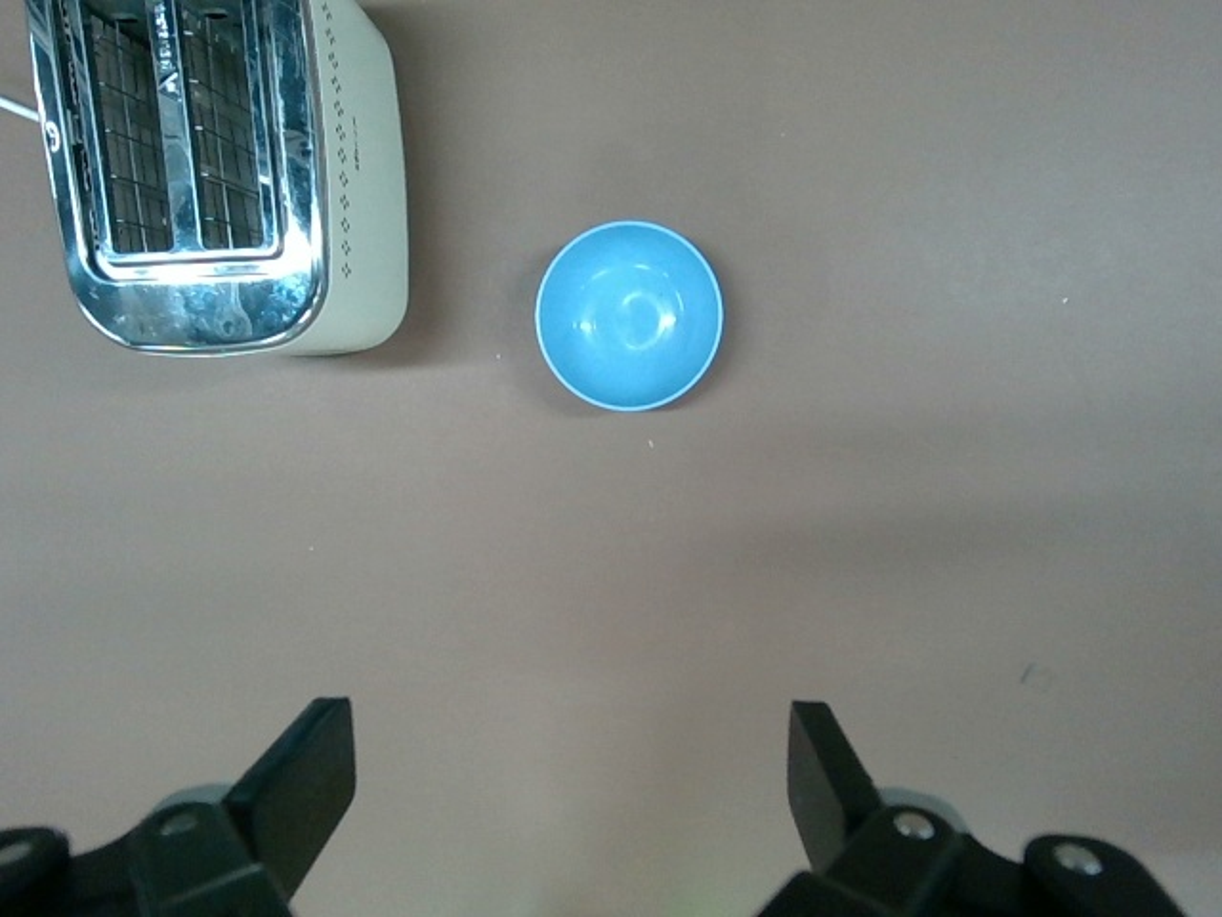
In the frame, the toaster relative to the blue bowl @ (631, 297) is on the left.
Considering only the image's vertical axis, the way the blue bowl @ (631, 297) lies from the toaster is down.
